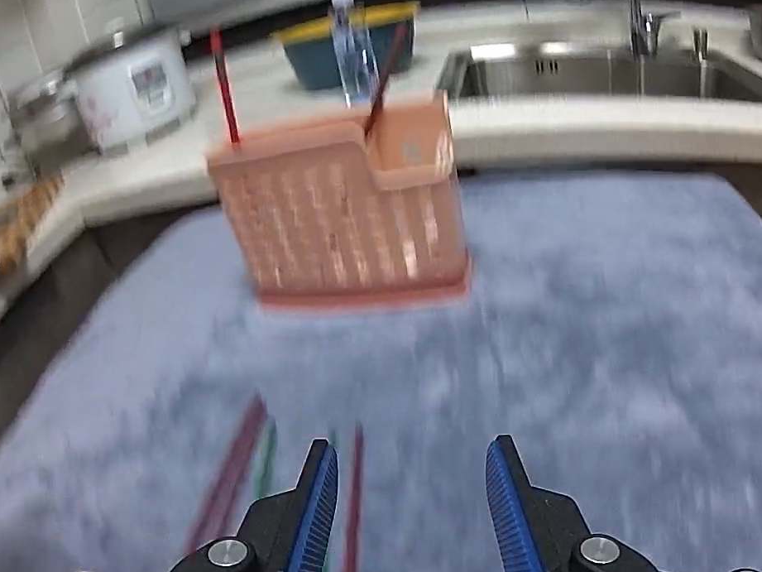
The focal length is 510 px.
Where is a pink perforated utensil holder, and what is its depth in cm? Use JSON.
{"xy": [336, 218], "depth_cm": 36.1}
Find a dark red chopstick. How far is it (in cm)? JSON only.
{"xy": [217, 45], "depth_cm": 37.2}
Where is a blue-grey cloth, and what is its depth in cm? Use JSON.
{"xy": [658, 363], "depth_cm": 29.4}
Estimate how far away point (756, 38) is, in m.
0.733
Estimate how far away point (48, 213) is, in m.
0.683
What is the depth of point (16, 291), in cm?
56.1
